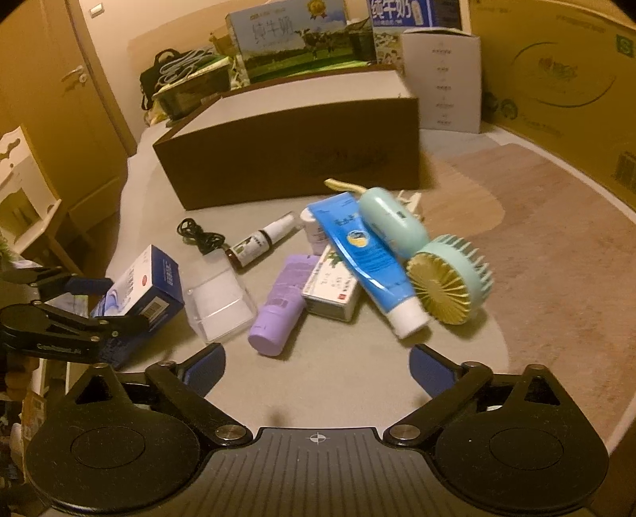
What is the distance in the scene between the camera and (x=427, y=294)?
218mm

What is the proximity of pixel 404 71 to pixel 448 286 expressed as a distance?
40.6cm

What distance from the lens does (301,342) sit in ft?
0.78

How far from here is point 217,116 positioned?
485mm

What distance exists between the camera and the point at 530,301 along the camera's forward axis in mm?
212

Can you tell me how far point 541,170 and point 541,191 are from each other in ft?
0.22

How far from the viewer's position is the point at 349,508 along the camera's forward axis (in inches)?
1.46

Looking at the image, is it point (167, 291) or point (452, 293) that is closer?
point (452, 293)

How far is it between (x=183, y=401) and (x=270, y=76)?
721 millimetres

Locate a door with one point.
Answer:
(52,92)

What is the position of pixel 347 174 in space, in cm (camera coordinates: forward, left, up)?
(34.2, -3.6, 12.0)

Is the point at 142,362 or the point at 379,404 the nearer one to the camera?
the point at 379,404

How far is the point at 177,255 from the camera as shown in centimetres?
35.0

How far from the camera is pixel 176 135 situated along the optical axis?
1.246 feet

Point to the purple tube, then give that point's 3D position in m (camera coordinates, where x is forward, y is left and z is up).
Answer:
(282,306), at (0.233, 0.027, -0.025)

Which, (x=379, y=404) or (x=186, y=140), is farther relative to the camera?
(x=186, y=140)

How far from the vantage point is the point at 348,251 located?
0.783ft

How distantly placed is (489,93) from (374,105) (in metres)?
0.35

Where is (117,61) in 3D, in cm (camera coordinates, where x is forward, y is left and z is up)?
(106.9, 114.6, 122.3)
